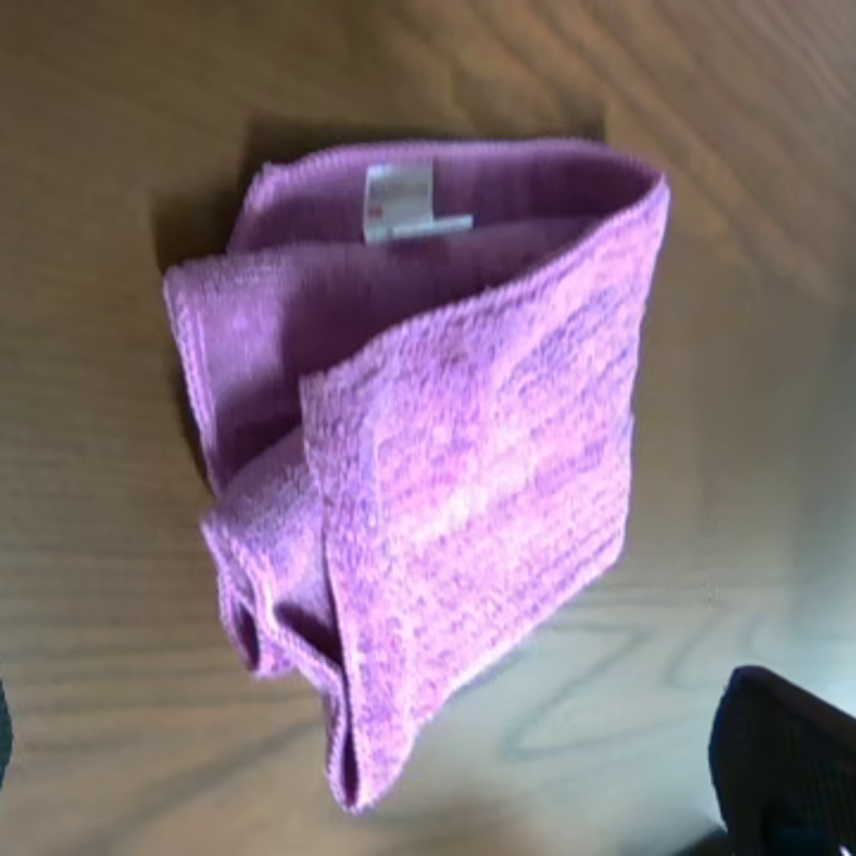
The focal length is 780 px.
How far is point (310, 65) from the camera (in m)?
0.176
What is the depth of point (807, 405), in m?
0.445
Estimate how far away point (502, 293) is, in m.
0.169
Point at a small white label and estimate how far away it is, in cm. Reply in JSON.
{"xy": [398, 186], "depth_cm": 19.3}
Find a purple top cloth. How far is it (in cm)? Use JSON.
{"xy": [412, 367], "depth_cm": 16.1}
